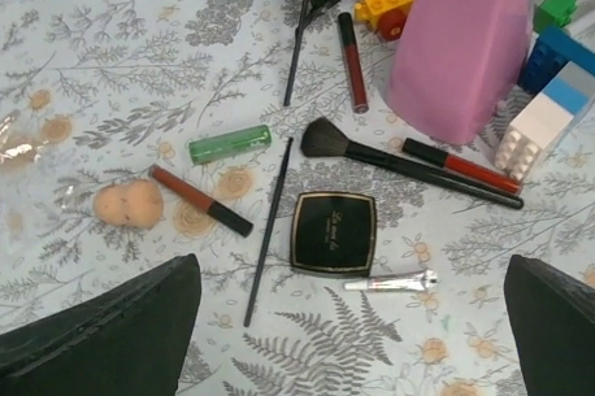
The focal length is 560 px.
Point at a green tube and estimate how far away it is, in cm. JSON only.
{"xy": [234, 143], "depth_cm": 47.1}
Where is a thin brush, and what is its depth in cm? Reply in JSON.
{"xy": [325, 143], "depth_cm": 47.0}
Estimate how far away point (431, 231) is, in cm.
45.3
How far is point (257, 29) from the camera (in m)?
0.534
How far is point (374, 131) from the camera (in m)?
0.488
